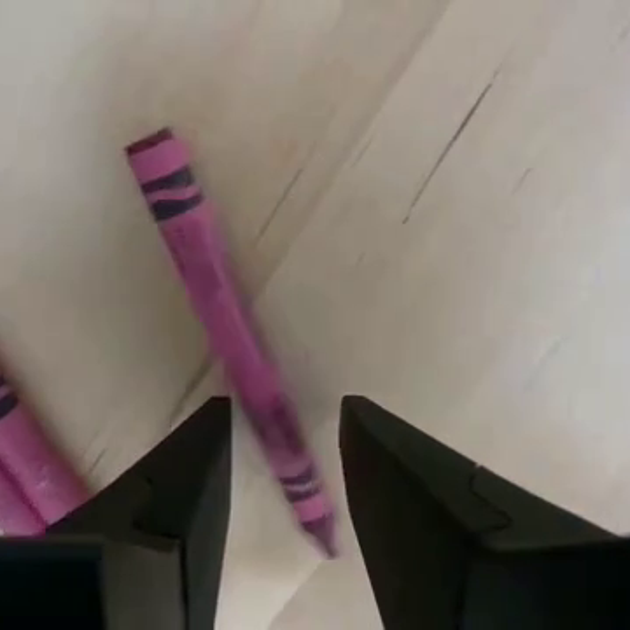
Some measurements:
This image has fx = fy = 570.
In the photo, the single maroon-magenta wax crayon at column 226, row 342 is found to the left of the gripper.
